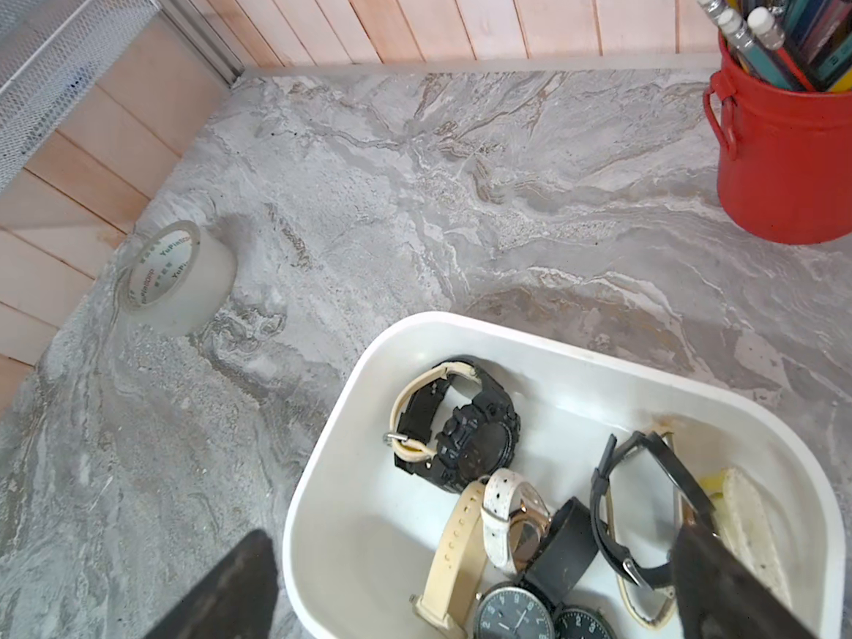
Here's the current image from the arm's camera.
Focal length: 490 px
[request] Report fingertip-to-storage box at <339, 551> range. Use a full sentence.
[reply] The storage box at <339, 551> is located 23.7 cm from the end effector's fingertips.
